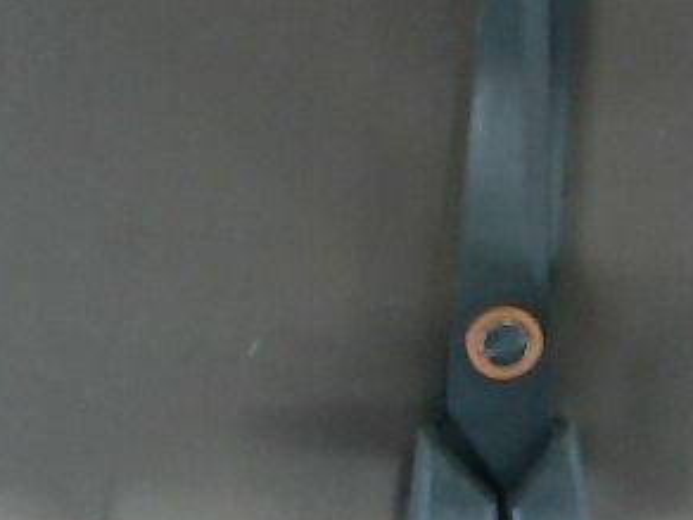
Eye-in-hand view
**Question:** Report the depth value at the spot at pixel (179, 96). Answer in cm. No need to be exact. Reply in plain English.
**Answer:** The camera sees the spot at pixel (179, 96) at a depth of 15 centimetres.

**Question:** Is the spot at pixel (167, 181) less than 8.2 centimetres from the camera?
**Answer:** no

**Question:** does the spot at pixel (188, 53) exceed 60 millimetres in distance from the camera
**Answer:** yes

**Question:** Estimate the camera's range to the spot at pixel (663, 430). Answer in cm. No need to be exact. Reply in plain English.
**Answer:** The distance from the camera to the spot at pixel (663, 430) is 17 centimetres.

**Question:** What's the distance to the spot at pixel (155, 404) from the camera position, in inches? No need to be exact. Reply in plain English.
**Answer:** Measured from the camera, the spot at pixel (155, 404) is 7 inches away.

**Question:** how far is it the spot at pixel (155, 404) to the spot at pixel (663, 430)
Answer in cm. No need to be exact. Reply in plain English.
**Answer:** The spot at pixel (155, 404) and the spot at pixel (663, 430) sit about 8 centimetres from each other.

